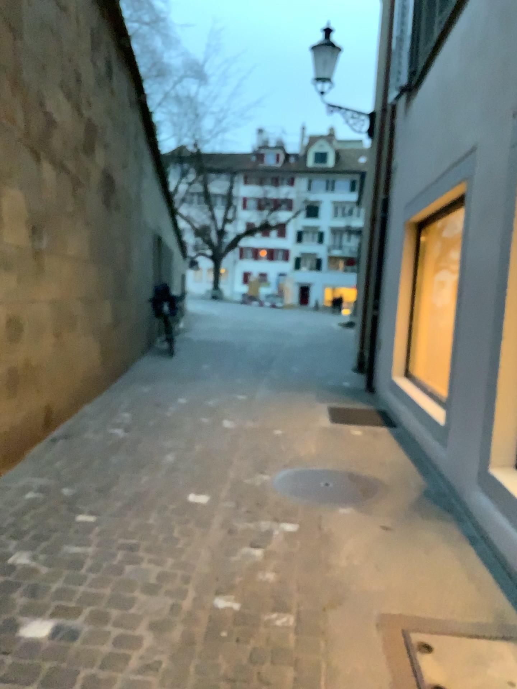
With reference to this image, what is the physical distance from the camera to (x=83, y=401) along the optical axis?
16.3ft

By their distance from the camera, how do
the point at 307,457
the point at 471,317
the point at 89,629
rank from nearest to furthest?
the point at 89,629 → the point at 471,317 → the point at 307,457

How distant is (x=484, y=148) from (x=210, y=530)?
105 inches

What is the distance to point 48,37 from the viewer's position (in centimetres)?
424

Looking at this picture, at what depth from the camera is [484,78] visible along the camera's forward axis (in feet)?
11.4

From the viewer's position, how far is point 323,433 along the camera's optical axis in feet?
15.9

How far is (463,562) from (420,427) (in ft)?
6.32

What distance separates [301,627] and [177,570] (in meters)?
0.63

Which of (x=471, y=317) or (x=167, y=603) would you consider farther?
(x=471, y=317)

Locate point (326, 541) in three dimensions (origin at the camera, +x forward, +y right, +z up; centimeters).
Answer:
(289, 34, -101)

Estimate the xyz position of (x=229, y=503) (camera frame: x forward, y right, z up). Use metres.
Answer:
(3.31, -0.16, -0.94)

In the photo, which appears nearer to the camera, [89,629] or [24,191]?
[89,629]

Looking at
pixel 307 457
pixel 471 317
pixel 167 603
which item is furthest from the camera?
pixel 307 457

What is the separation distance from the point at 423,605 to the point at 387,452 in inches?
86.6

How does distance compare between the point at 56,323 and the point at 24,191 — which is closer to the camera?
the point at 24,191

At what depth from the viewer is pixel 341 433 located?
4.89 m

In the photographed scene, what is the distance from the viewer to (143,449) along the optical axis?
4.12 meters

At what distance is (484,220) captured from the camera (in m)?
3.45

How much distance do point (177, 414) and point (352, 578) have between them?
273 centimetres

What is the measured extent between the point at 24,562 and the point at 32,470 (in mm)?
1127

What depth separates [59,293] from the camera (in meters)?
4.38

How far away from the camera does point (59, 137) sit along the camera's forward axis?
4441 mm

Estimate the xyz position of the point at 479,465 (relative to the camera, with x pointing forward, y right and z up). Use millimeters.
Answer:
(3236, 1229, -713)
